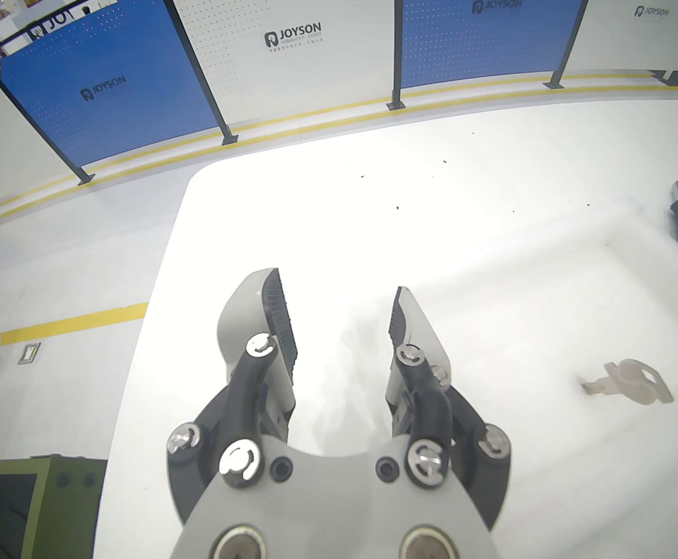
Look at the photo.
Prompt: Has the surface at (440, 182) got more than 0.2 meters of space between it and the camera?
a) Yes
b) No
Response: a) Yes

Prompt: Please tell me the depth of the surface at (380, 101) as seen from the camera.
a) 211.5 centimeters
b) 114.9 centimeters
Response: a) 211.5 centimeters

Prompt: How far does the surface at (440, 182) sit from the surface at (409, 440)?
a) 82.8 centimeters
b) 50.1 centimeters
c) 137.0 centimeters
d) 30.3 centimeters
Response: d) 30.3 centimeters

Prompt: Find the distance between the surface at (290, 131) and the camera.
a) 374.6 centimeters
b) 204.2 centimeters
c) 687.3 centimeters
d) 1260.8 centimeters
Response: b) 204.2 centimeters

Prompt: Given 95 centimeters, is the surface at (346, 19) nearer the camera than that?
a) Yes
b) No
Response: b) No

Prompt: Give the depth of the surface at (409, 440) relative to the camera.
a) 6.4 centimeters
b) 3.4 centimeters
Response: a) 6.4 centimeters

